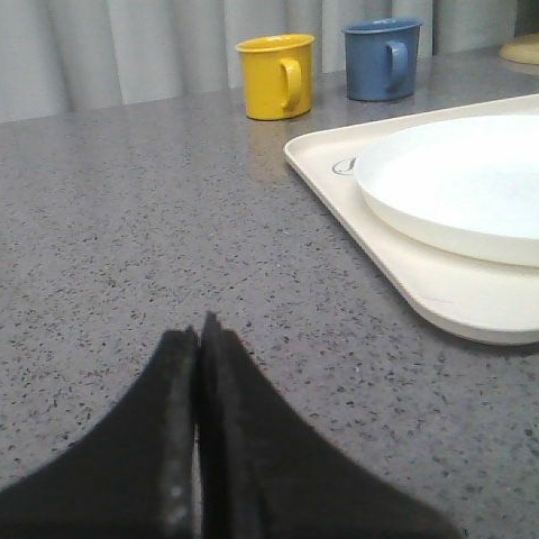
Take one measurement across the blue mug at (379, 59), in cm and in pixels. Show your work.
True size ≈ 6.5 cm
Edge pixels: (346, 59), (416, 59)
Size in the image = 416 − 346 = 70 px
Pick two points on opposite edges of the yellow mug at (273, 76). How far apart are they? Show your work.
True size ≈ 6.2 cm
Edge pixels: (245, 80), (311, 73)
Size in the image = √((311 − 245)² + (80 − 73)²) = 66 px
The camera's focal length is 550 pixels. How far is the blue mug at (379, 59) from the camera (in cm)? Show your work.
Distance = focal length × true size ÷ size in the image = 550 × 6.5 ÷ 70 = 51.1 cm
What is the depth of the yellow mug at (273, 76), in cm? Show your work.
Distance = focal length × true size ÷ size in the image = 550 × 6.2 ÷ 66 = 51.7 cm
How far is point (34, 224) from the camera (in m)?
0.383
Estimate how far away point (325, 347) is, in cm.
22.7
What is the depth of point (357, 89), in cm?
55.6
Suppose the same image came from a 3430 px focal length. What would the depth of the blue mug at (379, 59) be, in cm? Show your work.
Distance = focal length × true size ÷ size in the image = 3430 × 6.5 ÷ 70 = 318.5 cm
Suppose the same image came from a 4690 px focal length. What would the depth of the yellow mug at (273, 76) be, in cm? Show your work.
Distance = focal length × true size ÷ size in the image = 4690 × 6.2 ÷ 66 = 440.6 cm
